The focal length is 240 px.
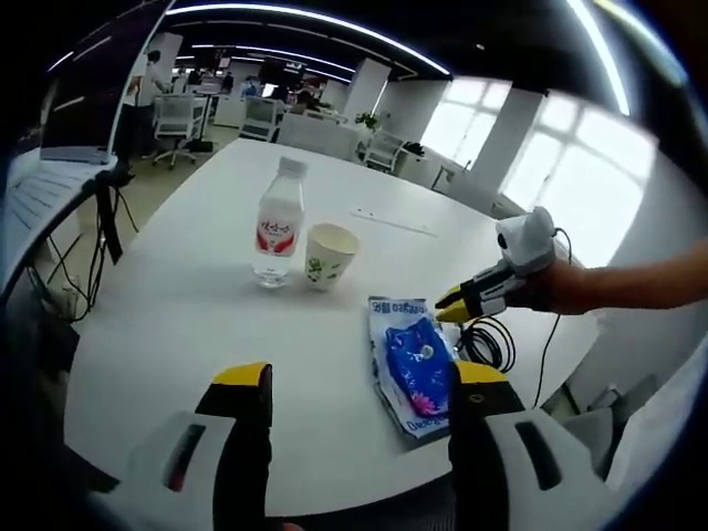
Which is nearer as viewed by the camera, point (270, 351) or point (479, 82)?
point (270, 351)

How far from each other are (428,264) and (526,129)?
3055 mm

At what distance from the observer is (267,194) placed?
23.3 cm

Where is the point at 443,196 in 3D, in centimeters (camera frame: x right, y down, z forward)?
(49.4, -41.1, 131.0)

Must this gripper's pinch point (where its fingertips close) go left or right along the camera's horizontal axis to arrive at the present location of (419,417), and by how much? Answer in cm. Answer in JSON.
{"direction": "right", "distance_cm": 6.8}

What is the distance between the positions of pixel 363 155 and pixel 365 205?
294.4 cm

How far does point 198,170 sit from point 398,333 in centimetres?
63.8

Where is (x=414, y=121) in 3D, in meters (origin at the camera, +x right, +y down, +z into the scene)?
(1.183, -3.193, 4.415)

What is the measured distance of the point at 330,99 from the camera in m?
5.04

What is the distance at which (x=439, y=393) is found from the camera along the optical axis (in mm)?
242

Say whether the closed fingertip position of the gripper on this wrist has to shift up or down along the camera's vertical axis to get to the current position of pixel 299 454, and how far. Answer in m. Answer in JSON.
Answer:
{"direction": "down", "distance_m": 0.125}

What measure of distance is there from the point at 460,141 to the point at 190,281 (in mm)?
4165

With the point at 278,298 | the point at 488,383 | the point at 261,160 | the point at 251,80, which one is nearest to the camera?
the point at 488,383

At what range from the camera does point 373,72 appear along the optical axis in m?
4.42

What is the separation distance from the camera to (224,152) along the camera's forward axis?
0.66 meters

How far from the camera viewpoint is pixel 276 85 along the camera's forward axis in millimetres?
2418

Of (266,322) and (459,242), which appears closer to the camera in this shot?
(266,322)

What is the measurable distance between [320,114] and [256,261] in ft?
8.33

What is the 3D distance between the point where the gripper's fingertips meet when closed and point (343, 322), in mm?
189

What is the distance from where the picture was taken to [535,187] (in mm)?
2124

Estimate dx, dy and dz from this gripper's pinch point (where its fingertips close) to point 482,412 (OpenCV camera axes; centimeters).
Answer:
(4.7, 0.4, -6.0)

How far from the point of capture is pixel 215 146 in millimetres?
2762

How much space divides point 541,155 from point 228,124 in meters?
5.86

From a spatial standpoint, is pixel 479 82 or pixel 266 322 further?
pixel 479 82

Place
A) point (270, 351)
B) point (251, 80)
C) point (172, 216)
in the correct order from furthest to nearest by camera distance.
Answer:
point (251, 80) → point (172, 216) → point (270, 351)

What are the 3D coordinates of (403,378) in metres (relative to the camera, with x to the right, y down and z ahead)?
(0.050, 0.135, 0.250)

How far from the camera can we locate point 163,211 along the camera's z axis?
1.054 ft
